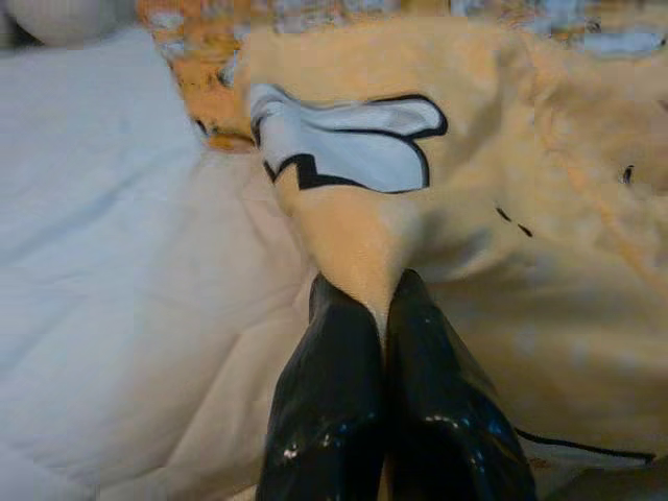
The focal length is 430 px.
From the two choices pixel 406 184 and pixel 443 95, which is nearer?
pixel 406 184

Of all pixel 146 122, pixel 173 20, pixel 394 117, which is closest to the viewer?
pixel 394 117

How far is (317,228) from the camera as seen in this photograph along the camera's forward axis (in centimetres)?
9.3

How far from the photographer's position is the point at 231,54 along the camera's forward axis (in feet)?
2.030

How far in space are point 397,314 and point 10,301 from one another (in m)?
0.287

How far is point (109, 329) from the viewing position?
24.6 centimetres

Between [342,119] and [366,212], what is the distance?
94 millimetres

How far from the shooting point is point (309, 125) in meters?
0.164

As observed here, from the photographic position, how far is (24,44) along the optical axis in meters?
0.864

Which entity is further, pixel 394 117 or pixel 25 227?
pixel 25 227

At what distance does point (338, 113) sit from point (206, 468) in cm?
18.9

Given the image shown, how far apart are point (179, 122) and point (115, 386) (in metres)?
0.309

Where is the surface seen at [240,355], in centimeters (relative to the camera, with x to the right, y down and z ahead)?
(-5.6, 5.9, 24.3)

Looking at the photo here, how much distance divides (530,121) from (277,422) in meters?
0.219

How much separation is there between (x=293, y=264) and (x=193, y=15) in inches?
32.99

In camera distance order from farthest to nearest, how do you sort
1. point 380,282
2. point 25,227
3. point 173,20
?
1. point 173,20
2. point 25,227
3. point 380,282

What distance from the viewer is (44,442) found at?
0.209 m

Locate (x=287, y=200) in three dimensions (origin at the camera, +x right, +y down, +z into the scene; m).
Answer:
(-0.014, -0.014, 0.116)

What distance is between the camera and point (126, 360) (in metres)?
0.235

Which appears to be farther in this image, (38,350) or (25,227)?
(25,227)

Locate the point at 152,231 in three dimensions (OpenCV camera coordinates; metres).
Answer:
(-0.134, -0.015, 0.304)

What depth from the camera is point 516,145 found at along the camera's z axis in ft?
0.675

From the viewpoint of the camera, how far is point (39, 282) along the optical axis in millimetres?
273
